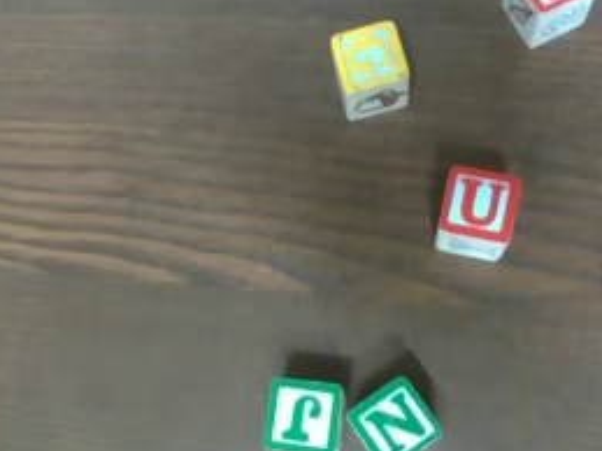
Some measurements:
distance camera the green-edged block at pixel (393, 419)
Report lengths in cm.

Approximately 30.9 centimeters

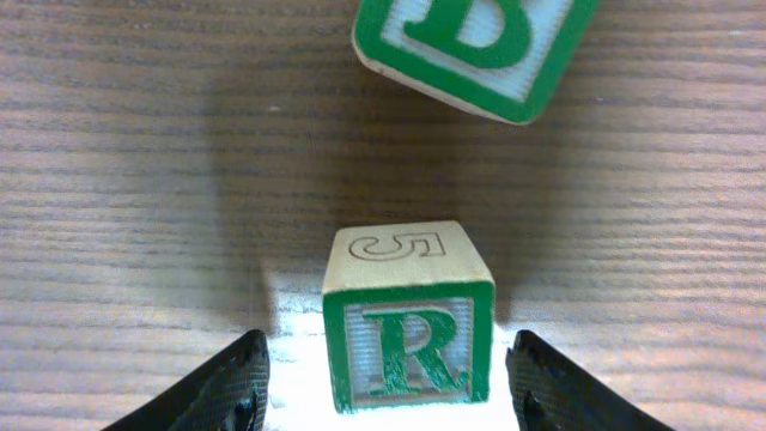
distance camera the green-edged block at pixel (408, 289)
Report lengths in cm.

Approximately 6.6 centimeters

